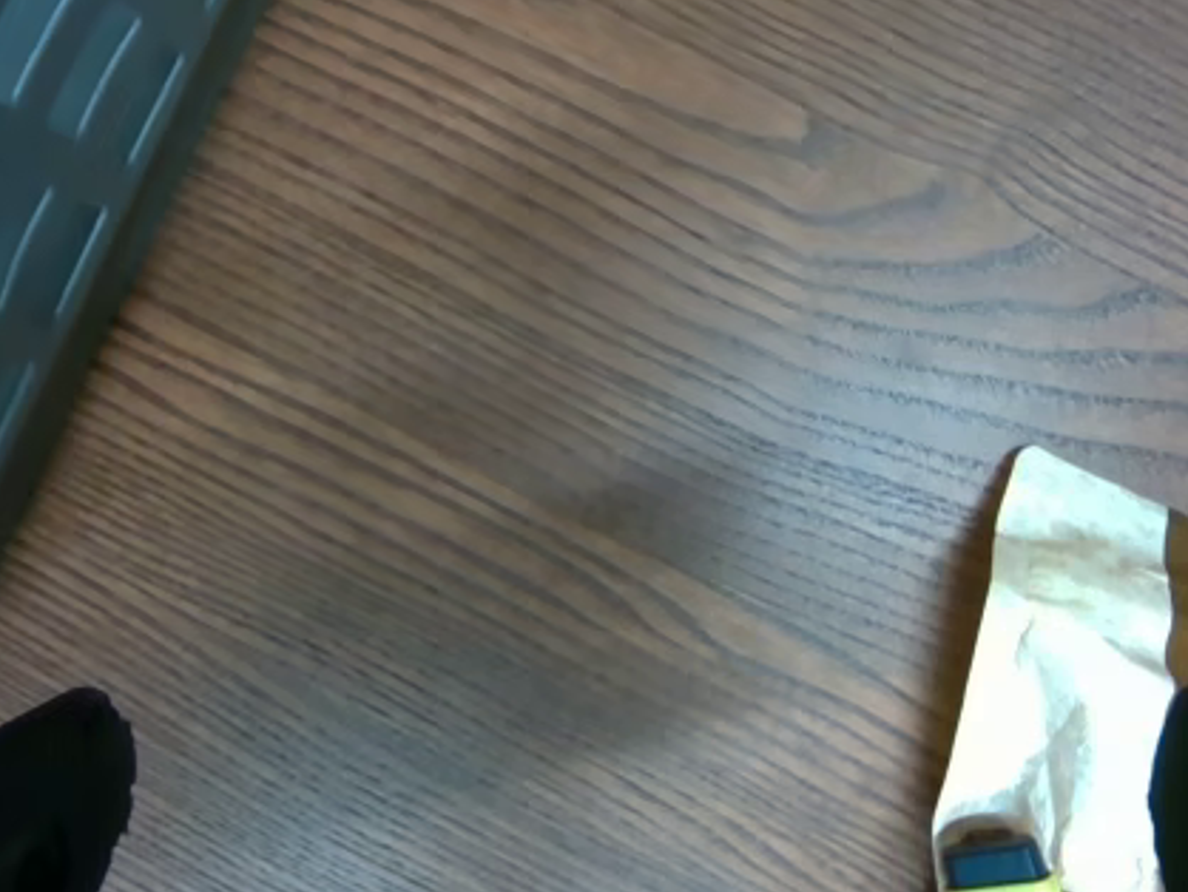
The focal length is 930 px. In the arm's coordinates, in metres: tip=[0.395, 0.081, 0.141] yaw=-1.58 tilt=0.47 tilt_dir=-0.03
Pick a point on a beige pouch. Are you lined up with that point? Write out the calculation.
Beige pouch: at (1141, 609)
Going straight down, the gripper lands at: (615, 555)
Offset right in the picture ~ 0.129 m
Offset up in the picture ~ -0.011 m
Picture right, in the arm's axes = (cos(yaw), sin(yaw)) = (cos(-1.58), sin(-1.58)) = (-0.009, -1.000)
Picture up, in the arm's axes = (-sin(yaw), cos(yaw)) = (1.000, -0.009)
Move = offset right * picture right + offset up * picture up = 0.129 * (-0.009, -1.000) + (-0.011) * (1.000, -0.009) = (-0.012, -0.129) m
New position = tip + move = (0.395, 0.081) + (-0.012, -0.129) = (0.383, -0.048) m
Distance to move = sqrt((-0.012)**2 + (-0.129)**2) = 0.130 m
Lined up (within 0.02 m)? 0.130 >= 0.02, so no
